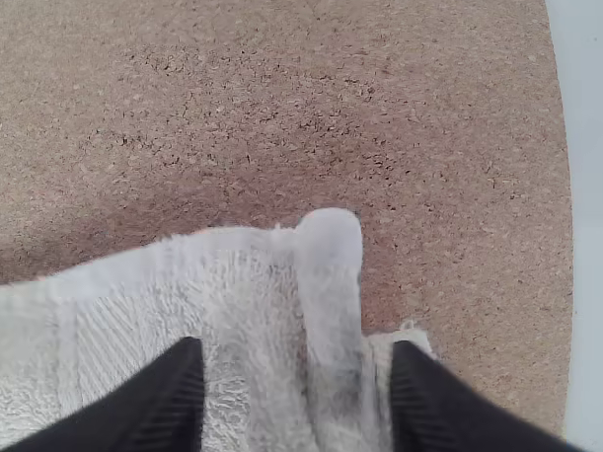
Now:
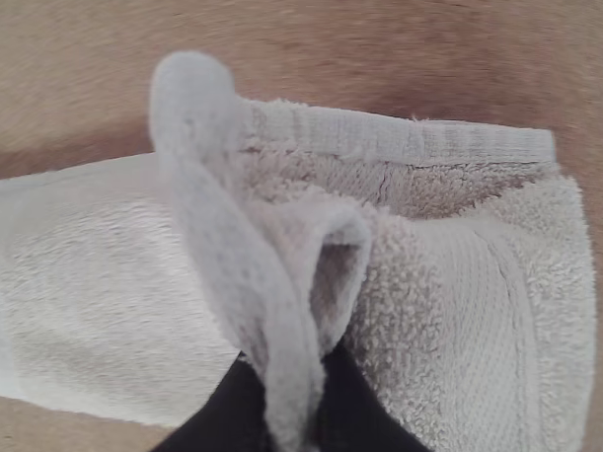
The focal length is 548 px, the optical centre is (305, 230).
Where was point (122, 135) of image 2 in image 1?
out of view
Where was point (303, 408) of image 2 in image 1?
moved
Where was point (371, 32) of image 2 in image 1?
[227, 121]
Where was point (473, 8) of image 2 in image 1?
[361, 84]
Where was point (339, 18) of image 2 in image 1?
[190, 105]
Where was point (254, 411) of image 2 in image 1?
on the gripper
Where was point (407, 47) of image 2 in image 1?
[270, 140]
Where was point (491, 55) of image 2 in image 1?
[383, 145]
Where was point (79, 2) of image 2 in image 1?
out of view
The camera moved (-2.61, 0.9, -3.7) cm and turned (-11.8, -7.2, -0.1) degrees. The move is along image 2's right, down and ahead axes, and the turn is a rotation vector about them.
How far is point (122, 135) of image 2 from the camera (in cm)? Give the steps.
Match in image 1: out of view, so can't triangulate
Estimated depth ≈ 18.9 cm
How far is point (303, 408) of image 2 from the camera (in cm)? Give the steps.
Match in image 1: it moved, so can't triangulate
Estimated depth ≈ 7.6 cm
